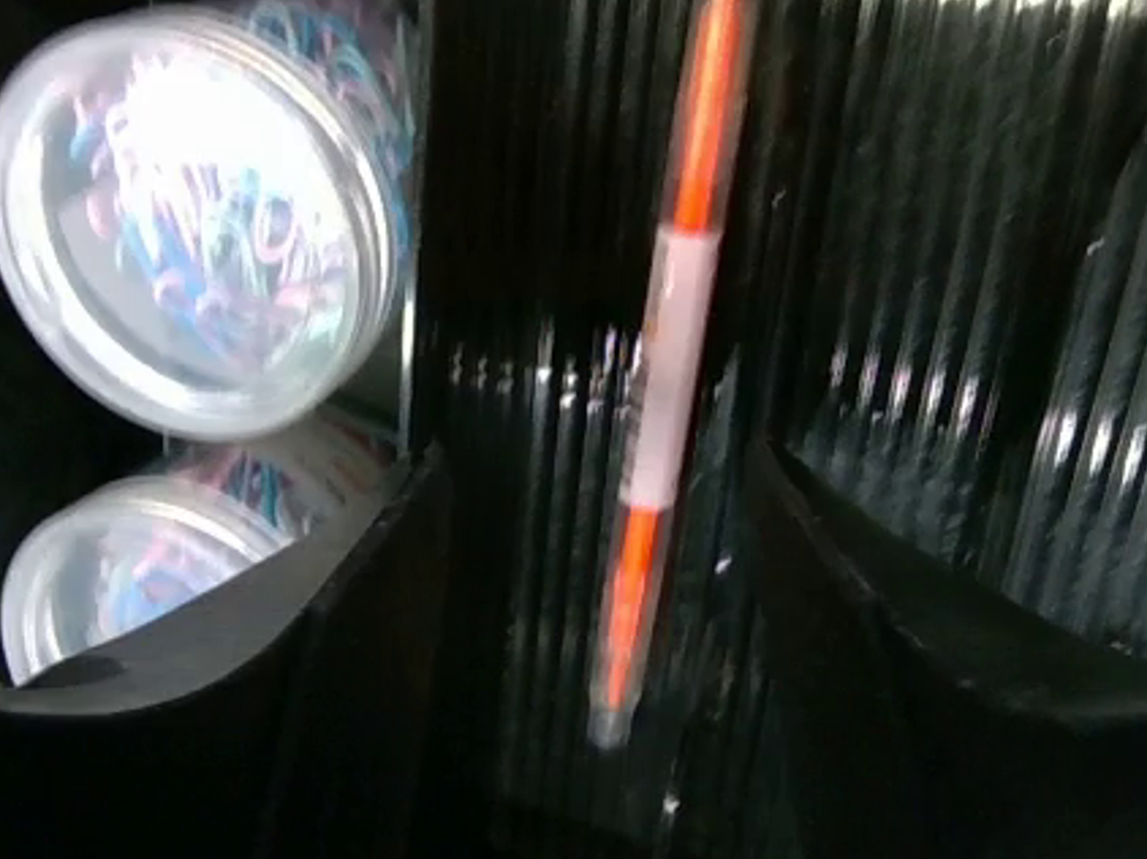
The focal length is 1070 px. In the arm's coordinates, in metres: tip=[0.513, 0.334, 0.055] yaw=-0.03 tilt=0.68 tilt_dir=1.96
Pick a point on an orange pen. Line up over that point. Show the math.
Orange pen: pixel (710, 101)
Where the gripper would land: (643, 396)
Gap right in the image ~ 0.010 m
Gap up in the image ~ 0.046 m
Image right, in the arm's axes = (cos(yaw), sin(yaw)) = (cos(-0.03), sin(-0.03)) = (1.000, -0.030)
Image up, in the arm's axes = (-sin(yaw), cos(yaw)) = (0.030, 1.000)
Move = gap right * image right + gap up * image up = 0.010 * (1.000, -0.030) + 0.046 * (0.030, 1.000) = (0.011, 0.046) m
Goal = tip + move = (0.513, 0.334) + (0.011, 0.046) = (0.524, 0.380) m
Length of the move = sqrt(0.011**2 + 0.046**2) = 0.047 m
Lined up already (within 0.02 m)? 0.047 >= 0.02, so no
